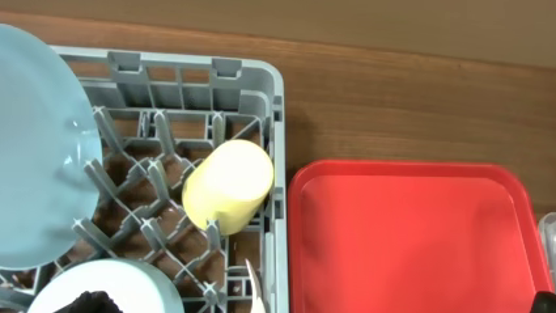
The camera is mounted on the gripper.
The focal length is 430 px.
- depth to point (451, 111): 55.3 centimeters
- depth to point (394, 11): 52.4 centimeters
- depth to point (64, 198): 40.7 centimeters
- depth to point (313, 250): 45.4 centimeters
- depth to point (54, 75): 40.4 centimeters
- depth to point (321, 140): 51.6 centimeters
